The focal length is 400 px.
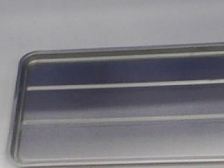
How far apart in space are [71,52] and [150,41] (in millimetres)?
87

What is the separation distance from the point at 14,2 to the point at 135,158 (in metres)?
0.267

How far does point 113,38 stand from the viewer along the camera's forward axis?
1.484ft

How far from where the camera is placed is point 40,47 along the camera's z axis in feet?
1.463

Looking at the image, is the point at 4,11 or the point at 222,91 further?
the point at 4,11

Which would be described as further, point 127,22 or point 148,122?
point 127,22

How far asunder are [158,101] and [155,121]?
0.024m

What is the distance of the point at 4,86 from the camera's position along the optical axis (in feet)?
1.341

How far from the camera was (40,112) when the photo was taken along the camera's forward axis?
38.2 cm

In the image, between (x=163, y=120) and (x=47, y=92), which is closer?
(x=163, y=120)

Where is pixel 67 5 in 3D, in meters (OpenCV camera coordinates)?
(-0.054, -0.095, 0.493)

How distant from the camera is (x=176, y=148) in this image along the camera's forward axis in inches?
13.82

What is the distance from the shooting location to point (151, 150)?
0.350m

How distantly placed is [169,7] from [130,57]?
0.097 m

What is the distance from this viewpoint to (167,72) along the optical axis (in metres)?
0.412

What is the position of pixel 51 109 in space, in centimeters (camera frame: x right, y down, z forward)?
(-5.8, 2.4, 38.3)

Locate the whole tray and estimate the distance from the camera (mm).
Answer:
[141,107], 382 mm

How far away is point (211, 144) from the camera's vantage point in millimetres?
353
